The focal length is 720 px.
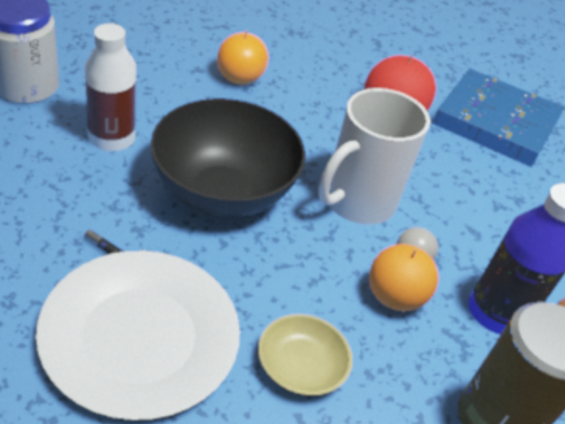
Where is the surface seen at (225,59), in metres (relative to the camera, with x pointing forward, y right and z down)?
(0.855, -0.068, -0.182)

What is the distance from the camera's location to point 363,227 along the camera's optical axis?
74.9 cm

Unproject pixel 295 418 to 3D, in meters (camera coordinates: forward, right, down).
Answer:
(0.582, 0.010, 0.167)

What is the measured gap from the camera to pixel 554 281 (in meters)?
0.628

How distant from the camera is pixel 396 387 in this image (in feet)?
2.033

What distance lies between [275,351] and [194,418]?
94 mm

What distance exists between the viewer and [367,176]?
0.706 meters

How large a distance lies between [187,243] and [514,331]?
0.311 meters

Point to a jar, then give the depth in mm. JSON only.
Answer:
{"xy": [22, 45], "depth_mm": 745}

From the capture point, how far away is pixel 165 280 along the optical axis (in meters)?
0.647

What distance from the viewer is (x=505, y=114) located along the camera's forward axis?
88.7 cm

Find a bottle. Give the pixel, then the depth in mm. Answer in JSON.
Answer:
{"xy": [530, 258], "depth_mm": 611}

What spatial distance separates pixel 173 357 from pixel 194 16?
55.6 centimetres

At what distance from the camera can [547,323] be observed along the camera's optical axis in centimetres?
53.4

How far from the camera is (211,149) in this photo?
0.779 m

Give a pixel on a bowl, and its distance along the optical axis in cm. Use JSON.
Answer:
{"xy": [305, 354], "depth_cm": 62.2}
